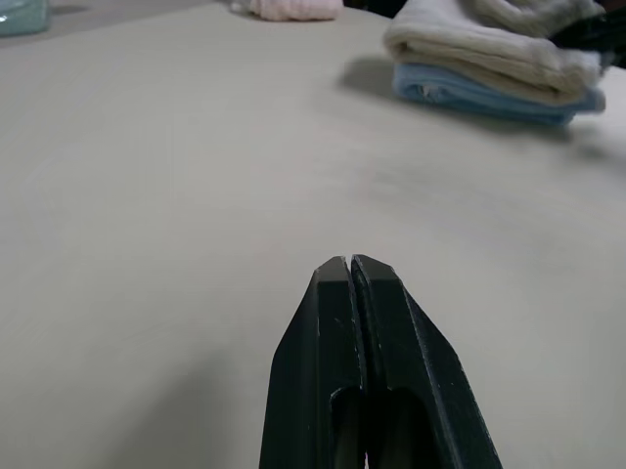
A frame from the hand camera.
From this vantage point, how far off is the folded light-blue towel near [478, 92] in meters? Roughly is fine.
0.33 metres
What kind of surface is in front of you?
It is a smooth, pale, off-white surface, like a tabletop.
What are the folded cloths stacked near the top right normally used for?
They look like towels, which are normally used for drying or wiping things.
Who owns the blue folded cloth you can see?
I can't tell from the photo.
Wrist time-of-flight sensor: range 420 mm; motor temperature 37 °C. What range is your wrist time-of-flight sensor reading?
My wrist time-of-flight sensor reads a range of 420 mm.
